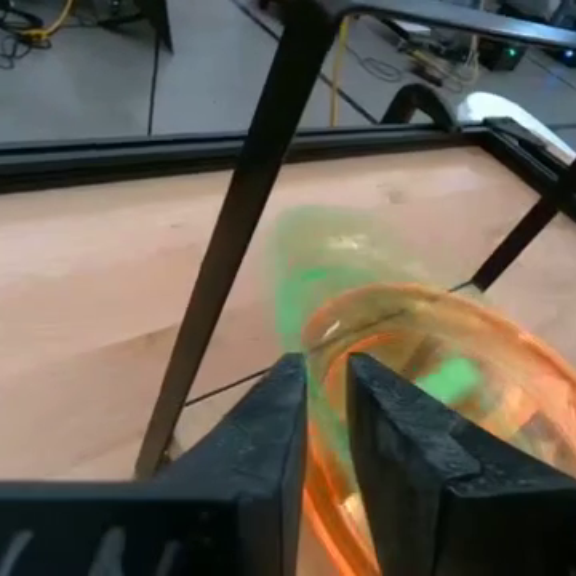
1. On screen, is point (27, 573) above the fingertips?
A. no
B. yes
A. no
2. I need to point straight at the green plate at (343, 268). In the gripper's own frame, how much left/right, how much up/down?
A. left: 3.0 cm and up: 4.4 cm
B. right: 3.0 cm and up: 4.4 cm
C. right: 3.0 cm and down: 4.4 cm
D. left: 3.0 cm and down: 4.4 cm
C. right: 3.0 cm and down: 4.4 cm
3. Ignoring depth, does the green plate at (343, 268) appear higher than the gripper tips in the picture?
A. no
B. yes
B. yes
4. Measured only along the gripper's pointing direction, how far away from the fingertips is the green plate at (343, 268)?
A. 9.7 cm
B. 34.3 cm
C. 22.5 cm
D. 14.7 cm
C. 22.5 cm
